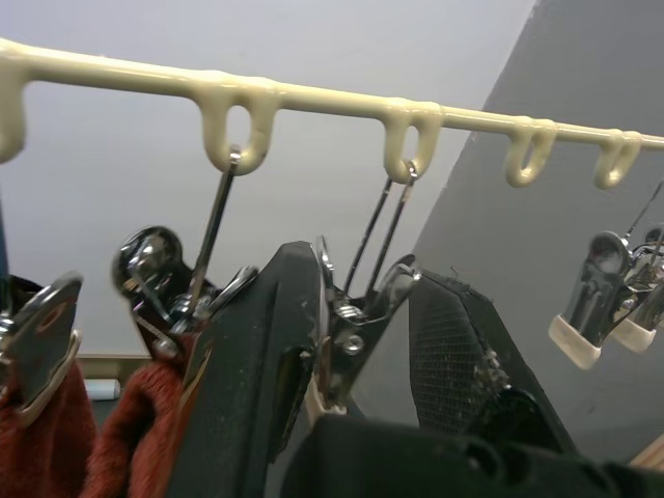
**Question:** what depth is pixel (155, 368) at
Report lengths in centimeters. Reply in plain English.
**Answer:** 8.7 cm from the camera.

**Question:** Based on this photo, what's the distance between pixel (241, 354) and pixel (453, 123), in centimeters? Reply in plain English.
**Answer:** Estimated: 9.6 cm.

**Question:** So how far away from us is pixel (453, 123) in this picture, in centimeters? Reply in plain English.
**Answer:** Looks like 12.4 cm.

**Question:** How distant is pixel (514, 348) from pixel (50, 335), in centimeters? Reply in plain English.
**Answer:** Close to 11.0 cm.

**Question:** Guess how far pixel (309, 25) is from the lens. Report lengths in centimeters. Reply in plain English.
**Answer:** 57.7 cm or so.

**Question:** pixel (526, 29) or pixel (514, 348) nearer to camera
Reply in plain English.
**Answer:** That's pixel (514, 348).

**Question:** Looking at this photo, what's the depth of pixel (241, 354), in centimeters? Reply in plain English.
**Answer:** The camera is 6.4 cm from pixel (241, 354).

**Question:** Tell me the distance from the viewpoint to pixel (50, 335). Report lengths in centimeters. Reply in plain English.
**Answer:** Around 10.5 cm.

